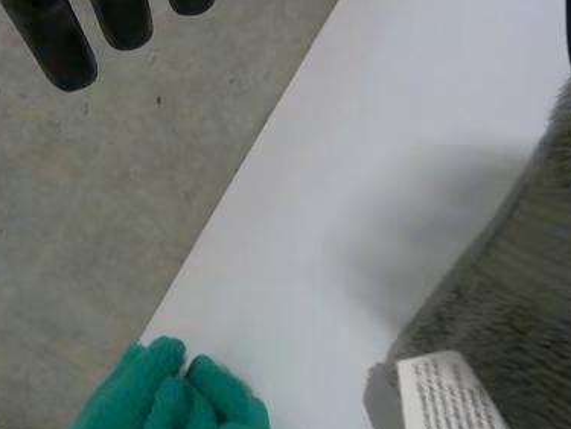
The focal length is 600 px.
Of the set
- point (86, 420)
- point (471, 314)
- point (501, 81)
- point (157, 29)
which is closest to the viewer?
point (471, 314)

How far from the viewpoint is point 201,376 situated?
33.3cm

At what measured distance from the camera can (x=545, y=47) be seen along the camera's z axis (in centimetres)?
24.3

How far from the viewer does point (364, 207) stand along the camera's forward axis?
1.027 ft

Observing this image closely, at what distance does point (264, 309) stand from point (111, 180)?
275 mm

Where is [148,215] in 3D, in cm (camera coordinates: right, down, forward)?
(-13.4, 0.1, 59.1)

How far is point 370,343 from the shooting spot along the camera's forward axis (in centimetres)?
24.8

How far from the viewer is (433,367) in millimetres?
167

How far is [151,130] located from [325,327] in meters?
0.35

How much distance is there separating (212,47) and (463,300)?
0.43 m

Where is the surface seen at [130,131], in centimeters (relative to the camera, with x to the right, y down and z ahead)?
(-14.6, -7.8, 56.9)

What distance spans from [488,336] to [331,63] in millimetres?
360

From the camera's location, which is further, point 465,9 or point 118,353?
point 118,353

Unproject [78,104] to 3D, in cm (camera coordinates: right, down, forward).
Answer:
(-18.9, -10.1, 55.1)

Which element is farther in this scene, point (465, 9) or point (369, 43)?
point (369, 43)

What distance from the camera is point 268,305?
0.36 meters

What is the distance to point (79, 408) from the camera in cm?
61.4

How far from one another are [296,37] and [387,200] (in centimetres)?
34.4

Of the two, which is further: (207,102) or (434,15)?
(207,102)

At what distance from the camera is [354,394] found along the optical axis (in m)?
0.24

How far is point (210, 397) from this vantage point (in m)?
0.32

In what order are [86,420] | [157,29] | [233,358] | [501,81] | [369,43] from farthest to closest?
1. [157,29]
2. [369,43]
3. [233,358]
4. [86,420]
5. [501,81]

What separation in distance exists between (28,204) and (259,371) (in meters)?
0.34
